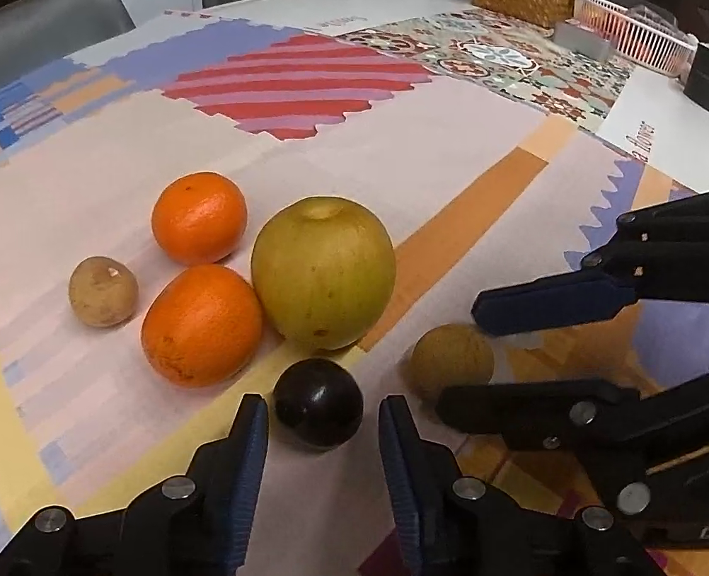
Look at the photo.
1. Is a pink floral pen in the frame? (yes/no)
No
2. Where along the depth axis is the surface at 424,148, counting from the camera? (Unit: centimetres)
It's about 25.3 centimeters away.
